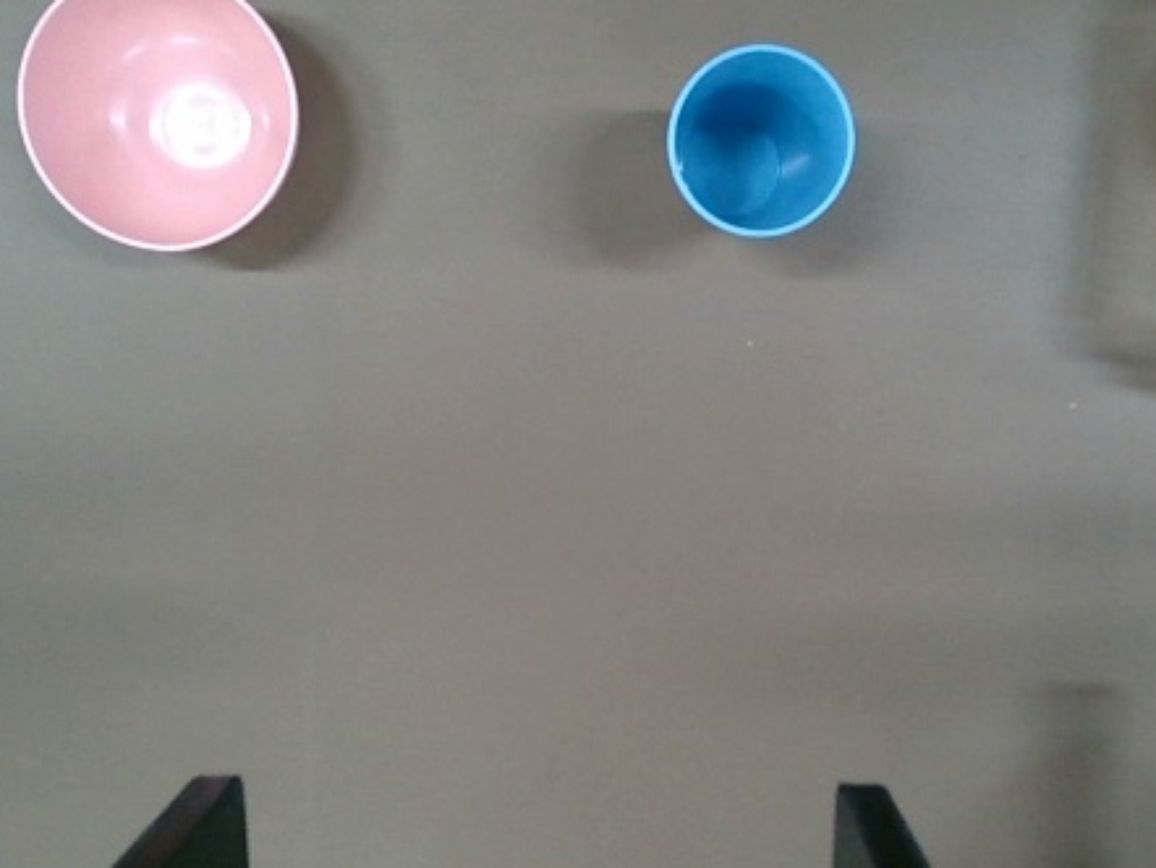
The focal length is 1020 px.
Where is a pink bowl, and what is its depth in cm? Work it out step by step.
Pixel: (158, 121)
Opposite edges: (19, 107), (296, 107)
Apparent span = 296 − 19 = 277 px
True span ≈ 13.2 cm
Distance = focal length × true span ÷ apparent span = 1020 × 13.2 ÷ 277 = 48.6 cm
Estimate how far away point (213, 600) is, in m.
0.581
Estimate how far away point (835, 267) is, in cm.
56.1
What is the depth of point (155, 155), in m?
0.532
